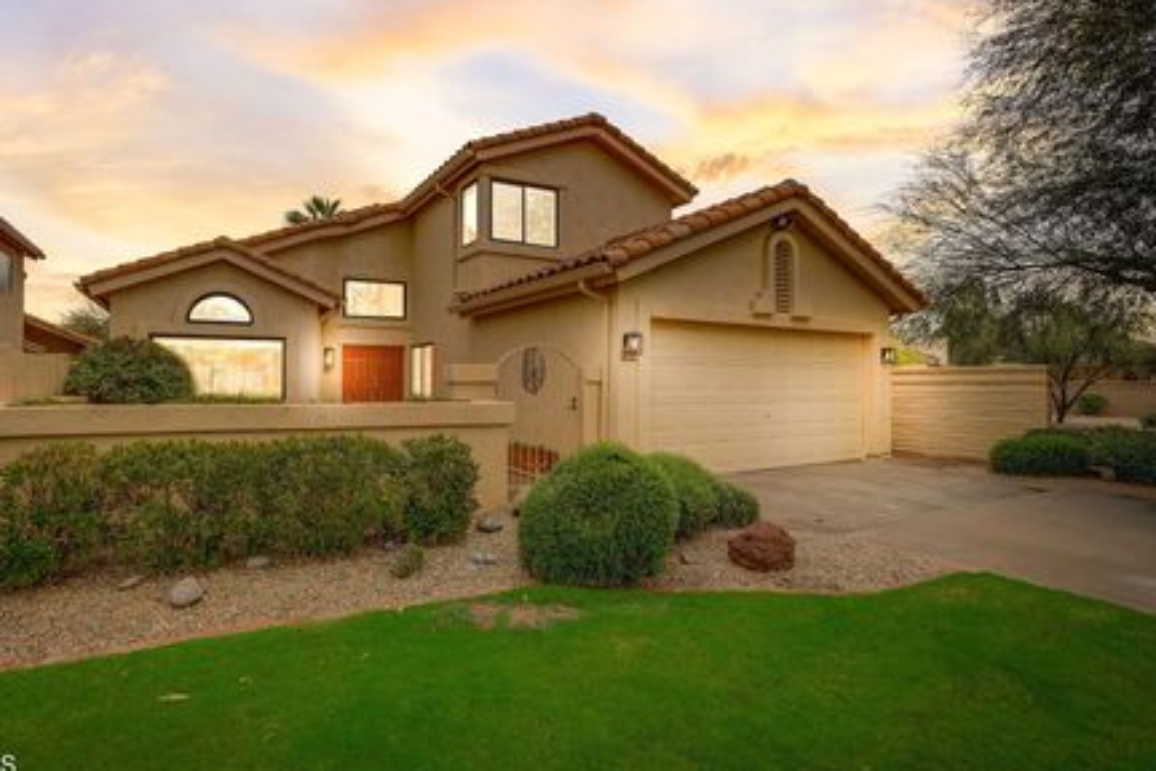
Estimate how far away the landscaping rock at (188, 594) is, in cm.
529.7
